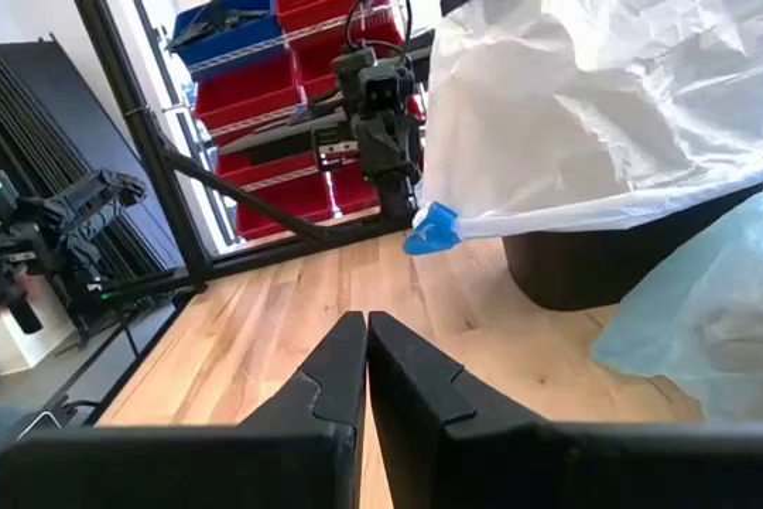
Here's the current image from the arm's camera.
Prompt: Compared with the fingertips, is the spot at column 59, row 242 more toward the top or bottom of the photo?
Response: Top.

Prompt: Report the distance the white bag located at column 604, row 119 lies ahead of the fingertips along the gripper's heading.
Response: Roughly 21.3 centimeters.

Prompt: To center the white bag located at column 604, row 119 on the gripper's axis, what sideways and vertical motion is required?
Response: Right: 17.1 centimeters, then up: 3.5 centimeters.

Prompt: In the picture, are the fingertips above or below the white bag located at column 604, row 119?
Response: Below.

